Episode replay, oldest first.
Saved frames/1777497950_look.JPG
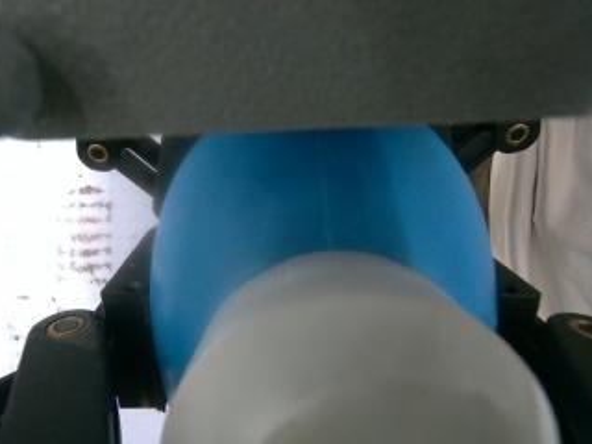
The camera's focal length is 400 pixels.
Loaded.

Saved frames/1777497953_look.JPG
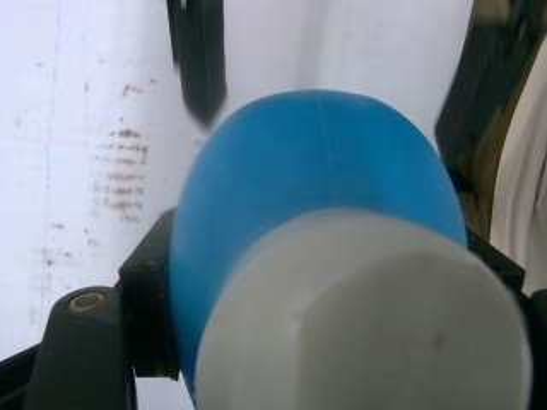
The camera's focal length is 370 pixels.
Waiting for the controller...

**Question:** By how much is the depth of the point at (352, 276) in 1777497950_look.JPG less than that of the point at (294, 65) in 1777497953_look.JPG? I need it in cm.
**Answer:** 21.0

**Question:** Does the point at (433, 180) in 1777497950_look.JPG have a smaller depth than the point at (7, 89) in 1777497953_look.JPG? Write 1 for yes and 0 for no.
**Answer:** 1

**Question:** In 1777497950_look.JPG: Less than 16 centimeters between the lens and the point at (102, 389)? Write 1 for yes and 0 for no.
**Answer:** 1

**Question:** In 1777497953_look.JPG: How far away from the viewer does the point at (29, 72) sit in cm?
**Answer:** 27.6

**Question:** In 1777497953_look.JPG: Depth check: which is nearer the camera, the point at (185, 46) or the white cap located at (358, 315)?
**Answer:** white cap located at (358, 315)

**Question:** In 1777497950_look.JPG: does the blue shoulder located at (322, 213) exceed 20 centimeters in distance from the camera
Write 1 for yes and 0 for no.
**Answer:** 0

